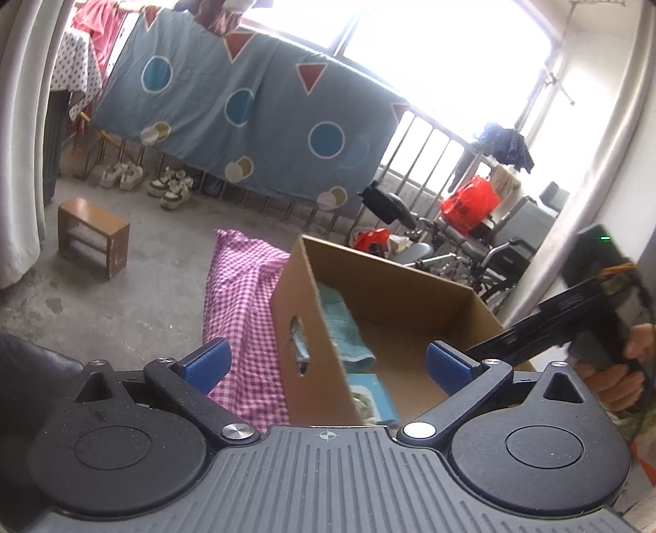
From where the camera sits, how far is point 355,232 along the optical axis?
1.96m

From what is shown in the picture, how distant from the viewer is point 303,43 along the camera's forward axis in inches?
55.61

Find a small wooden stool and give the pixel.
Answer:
[92, 235]

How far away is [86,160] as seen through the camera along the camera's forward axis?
1.19 m

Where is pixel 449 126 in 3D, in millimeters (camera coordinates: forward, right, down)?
(1647, 745, -884)

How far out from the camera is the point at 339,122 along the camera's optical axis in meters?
1.53

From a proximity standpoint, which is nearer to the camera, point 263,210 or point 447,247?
point 447,247

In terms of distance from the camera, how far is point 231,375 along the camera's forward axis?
27.8cm

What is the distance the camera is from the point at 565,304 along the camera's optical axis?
0.566 feet

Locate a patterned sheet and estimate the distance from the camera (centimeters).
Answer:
(230, 115), 140.2 centimeters

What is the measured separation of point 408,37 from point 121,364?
7.112 ft

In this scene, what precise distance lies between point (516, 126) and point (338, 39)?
1455mm

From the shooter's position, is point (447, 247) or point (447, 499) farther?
point (447, 247)

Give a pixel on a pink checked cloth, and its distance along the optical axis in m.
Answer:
[242, 311], 0.343 m

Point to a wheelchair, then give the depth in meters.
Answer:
(471, 254), 1.272 meters

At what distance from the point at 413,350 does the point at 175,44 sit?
5.593 ft

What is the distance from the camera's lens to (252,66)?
127.9 centimetres

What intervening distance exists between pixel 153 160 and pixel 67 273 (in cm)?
97.5

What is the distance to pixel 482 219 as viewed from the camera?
1446mm

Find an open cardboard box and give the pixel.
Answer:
(311, 361)

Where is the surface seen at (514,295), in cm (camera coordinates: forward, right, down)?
(119.5, 83.0, 11.4)

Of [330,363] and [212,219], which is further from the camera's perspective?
[212,219]
